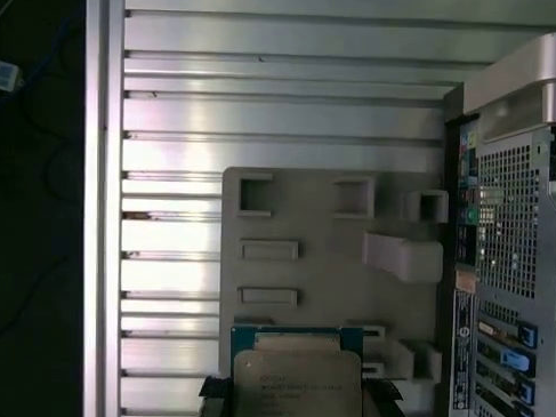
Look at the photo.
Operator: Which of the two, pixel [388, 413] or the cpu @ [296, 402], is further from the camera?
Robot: Probably the cpu @ [296, 402].
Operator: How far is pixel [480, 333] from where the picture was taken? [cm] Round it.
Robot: 43 centimeters.
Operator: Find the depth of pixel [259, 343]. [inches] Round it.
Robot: Depth: 6 inches.
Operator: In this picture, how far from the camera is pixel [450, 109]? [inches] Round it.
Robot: Pixel [450, 109] sits about 17 inches away.
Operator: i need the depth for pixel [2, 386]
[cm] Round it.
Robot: I'd estimate 125 centimeters.
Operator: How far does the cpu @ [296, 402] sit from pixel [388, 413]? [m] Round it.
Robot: Close to 0.03 meters.
